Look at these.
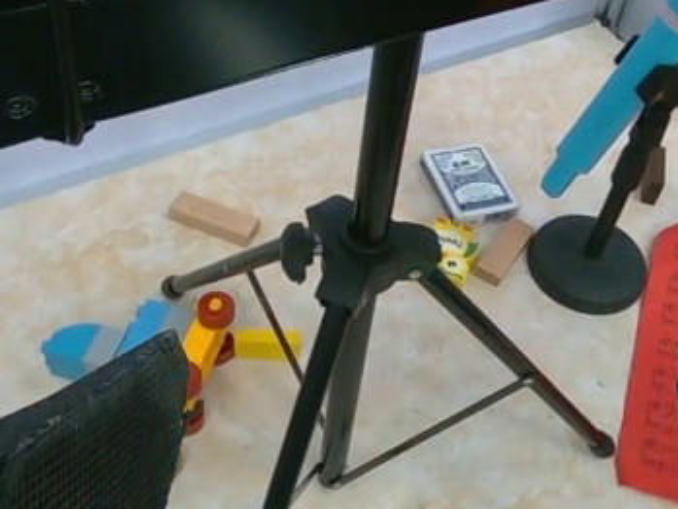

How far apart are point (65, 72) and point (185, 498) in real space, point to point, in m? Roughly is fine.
I get 0.48 meters.
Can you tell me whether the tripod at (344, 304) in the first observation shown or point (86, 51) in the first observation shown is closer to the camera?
Point (86, 51) in the first observation shown is closest.
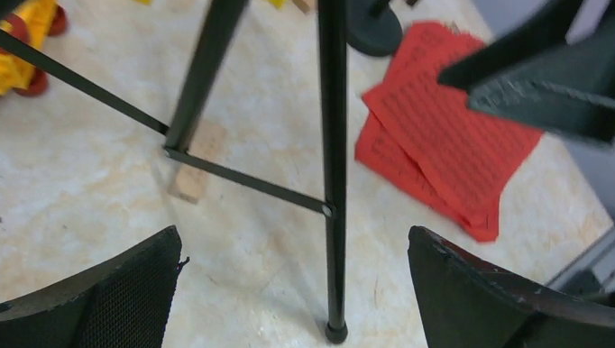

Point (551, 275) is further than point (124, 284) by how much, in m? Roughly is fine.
Something like 0.40 meters.
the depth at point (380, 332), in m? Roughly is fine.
Roughly 0.36 meters.
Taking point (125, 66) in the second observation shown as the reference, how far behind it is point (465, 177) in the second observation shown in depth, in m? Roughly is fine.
Around 0.15 meters deeper.
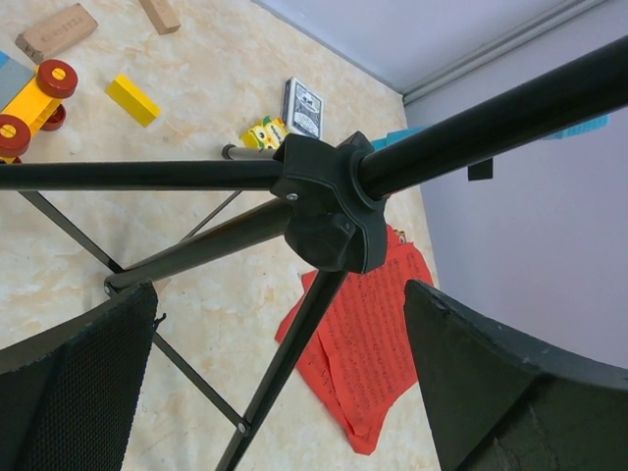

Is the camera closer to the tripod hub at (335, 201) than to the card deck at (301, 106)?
yes
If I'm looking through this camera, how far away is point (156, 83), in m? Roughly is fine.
Somewhere near 0.44 meters.
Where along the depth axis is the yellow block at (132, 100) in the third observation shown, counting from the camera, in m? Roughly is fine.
The yellow block at (132, 100) in the third observation shown sits about 0.39 meters away.
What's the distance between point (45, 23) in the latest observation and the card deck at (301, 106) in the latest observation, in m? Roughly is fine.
Straight line: 0.32 meters.
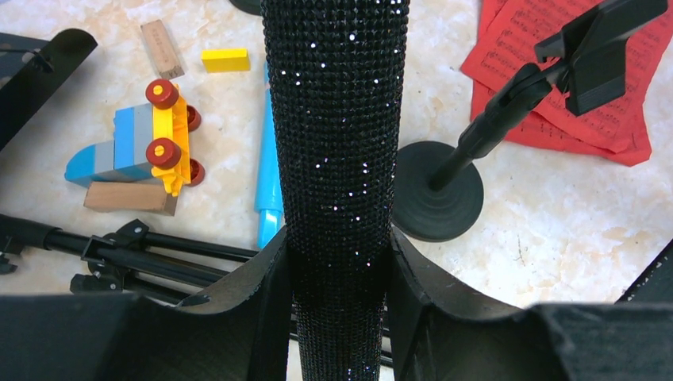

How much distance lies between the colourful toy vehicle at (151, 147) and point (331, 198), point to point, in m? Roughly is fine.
It comes to 0.26 meters.
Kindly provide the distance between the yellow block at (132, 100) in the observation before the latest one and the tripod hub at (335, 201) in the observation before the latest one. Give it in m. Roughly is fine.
Approximately 0.31 meters.
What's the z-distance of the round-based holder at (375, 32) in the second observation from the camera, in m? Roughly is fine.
Around 0.51 meters.
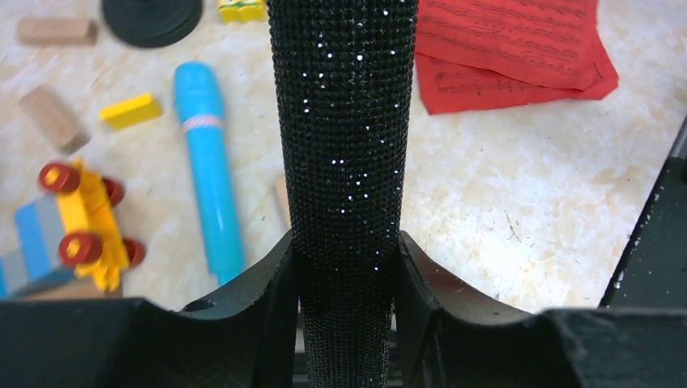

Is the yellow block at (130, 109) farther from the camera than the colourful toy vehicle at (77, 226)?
yes
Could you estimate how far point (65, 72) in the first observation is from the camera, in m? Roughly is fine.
Point (65, 72) in the first observation sits about 0.16 meters away.
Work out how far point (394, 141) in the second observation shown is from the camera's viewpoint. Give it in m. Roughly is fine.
0.47 meters from the camera.
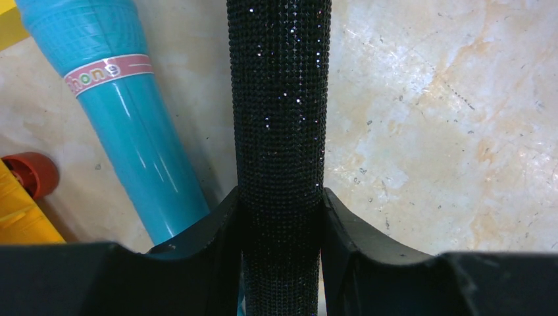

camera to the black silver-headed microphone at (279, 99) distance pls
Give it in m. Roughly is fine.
The black silver-headed microphone at (279, 99) sits about 0.10 meters away.
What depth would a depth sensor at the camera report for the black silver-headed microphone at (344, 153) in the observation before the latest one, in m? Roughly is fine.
Maybe 0.09 meters.
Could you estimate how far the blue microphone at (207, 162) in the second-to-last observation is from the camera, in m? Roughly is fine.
Maybe 0.31 meters.
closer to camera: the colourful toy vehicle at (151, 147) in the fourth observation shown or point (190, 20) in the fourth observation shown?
The colourful toy vehicle at (151, 147) in the fourth observation shown sits closer.
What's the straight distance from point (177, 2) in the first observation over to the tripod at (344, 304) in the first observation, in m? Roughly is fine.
roughly 0.21 meters
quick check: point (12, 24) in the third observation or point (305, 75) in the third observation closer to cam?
Point (12, 24) in the third observation, it seems.
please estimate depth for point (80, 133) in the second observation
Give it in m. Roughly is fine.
Looks like 0.31 meters.
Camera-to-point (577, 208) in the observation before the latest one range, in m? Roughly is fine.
Around 0.33 meters.
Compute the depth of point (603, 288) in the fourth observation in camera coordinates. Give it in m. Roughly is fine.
The depth is 0.34 meters.
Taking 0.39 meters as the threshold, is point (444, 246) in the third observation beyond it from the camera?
yes
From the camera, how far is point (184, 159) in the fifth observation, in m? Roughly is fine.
0.34 meters.
